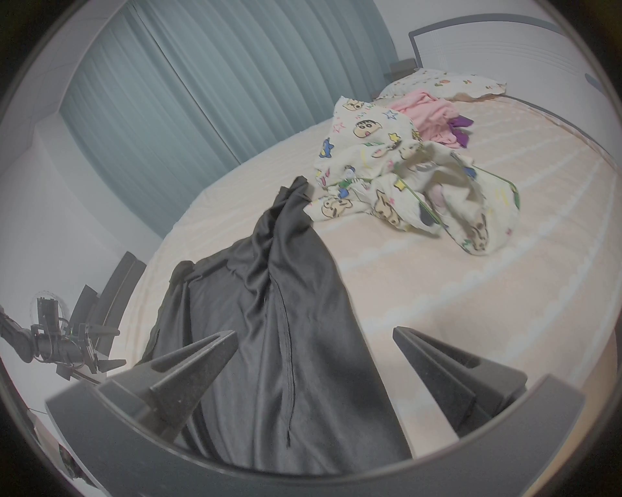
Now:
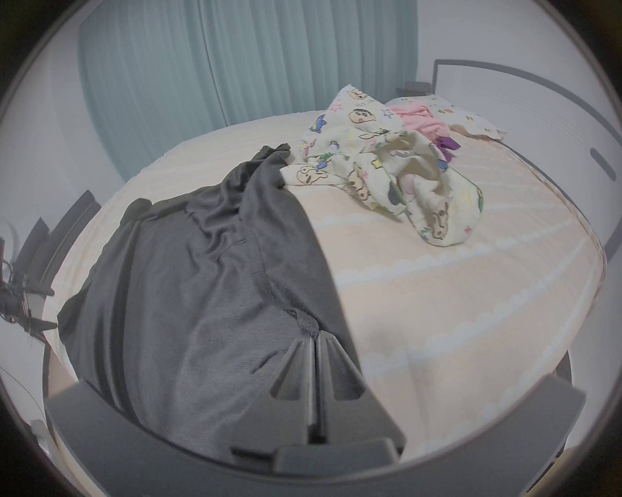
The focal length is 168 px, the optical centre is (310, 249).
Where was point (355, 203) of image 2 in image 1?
[387, 227]
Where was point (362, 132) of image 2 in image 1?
[373, 148]
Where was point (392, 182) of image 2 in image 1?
[421, 202]
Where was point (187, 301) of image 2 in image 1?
[252, 360]
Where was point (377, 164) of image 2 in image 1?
[400, 185]
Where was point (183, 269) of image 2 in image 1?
[241, 329]
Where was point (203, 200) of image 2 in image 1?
[240, 256]
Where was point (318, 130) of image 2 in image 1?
[328, 155]
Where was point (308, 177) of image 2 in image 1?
[333, 210]
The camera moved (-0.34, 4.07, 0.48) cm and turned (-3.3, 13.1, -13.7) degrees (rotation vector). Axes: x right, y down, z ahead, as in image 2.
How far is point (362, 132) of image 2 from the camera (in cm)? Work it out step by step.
Match in image 1: (373, 148)
Lens distortion: too large to triangulate
Depth by eye ≈ 22.1 cm
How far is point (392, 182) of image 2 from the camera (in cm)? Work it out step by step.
Match in image 1: (421, 202)
Lens distortion: too large to triangulate
Depth by eye ≈ 16.9 cm
